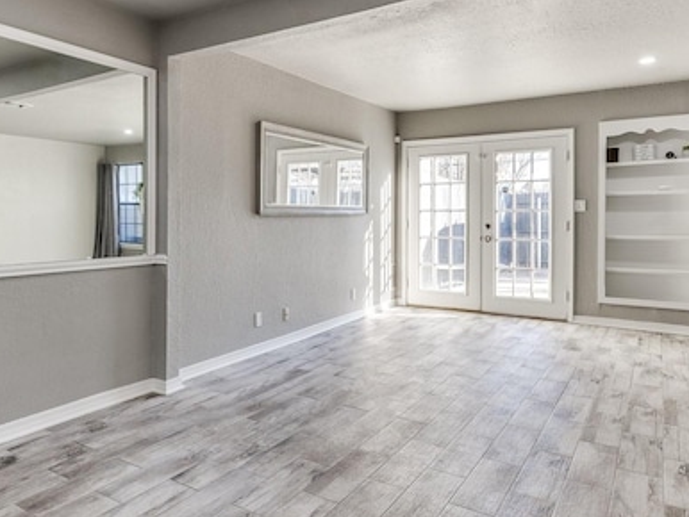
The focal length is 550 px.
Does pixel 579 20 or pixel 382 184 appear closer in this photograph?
pixel 579 20

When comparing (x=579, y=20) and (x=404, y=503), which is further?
(x=579, y=20)

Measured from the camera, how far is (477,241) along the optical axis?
7.00 metres

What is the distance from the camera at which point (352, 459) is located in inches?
113

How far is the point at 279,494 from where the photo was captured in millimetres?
2473

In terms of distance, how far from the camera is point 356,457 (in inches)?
114

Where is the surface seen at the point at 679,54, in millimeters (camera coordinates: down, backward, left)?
(-1741, -4904, -2789)

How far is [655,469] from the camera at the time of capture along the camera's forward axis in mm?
2933

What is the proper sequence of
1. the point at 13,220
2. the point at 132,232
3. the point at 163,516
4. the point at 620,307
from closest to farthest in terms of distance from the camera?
the point at 163,516, the point at 13,220, the point at 132,232, the point at 620,307

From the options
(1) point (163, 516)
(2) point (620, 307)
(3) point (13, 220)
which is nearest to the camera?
(1) point (163, 516)

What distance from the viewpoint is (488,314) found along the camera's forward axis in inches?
274

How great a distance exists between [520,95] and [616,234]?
73.8 inches

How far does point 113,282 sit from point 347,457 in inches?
71.9

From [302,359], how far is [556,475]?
2.31 m

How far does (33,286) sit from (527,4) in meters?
3.52

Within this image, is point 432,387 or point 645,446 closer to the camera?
point 645,446

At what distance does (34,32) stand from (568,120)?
558 cm

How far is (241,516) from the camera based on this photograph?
90.1 inches

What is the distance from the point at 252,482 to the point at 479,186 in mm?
5210

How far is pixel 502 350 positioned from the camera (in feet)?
17.0

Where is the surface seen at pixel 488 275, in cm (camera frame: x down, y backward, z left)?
(19, -697, -171)

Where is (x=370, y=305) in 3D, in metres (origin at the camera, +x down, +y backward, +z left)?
(0.56, -6.77, -0.28)

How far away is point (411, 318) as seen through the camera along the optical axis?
6568 mm
